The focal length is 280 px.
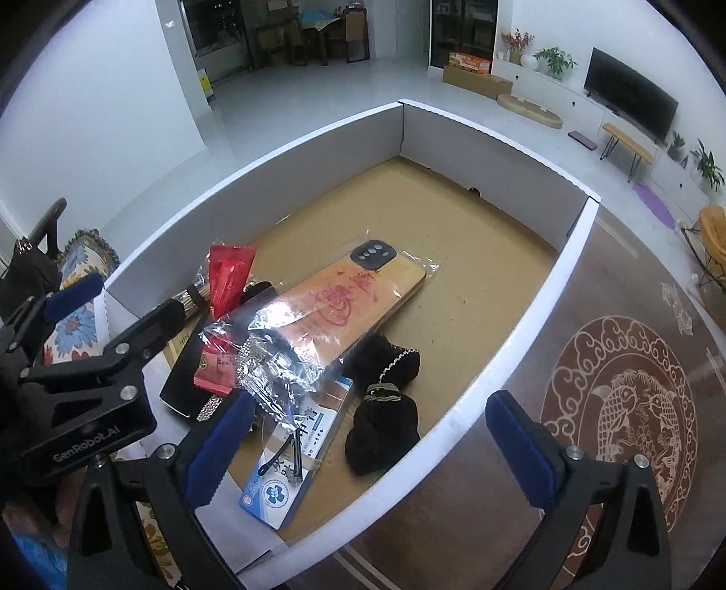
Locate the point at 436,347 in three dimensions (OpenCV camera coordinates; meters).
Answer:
(0.056, 0.031, 0.234)

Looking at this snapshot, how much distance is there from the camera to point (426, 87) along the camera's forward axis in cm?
226.8

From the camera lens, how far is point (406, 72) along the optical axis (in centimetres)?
259.9

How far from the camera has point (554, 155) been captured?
1.60m

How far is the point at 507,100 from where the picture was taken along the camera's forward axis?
2.02 meters

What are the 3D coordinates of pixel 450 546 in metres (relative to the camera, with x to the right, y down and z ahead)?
(0.058, 0.171, 0.145)

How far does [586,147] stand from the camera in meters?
1.77

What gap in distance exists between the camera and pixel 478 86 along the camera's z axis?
2.18 metres

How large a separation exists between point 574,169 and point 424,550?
238.4 centimetres

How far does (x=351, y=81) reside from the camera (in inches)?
93.58

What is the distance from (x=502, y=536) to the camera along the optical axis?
0.14 m

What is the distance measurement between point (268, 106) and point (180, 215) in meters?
2.81

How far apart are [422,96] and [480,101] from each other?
2.029 feet

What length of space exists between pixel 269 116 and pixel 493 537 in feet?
9.23

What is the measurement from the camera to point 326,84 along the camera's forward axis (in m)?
2.36

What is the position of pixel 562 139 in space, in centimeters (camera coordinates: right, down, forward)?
(176.9, -157.9, 178.5)
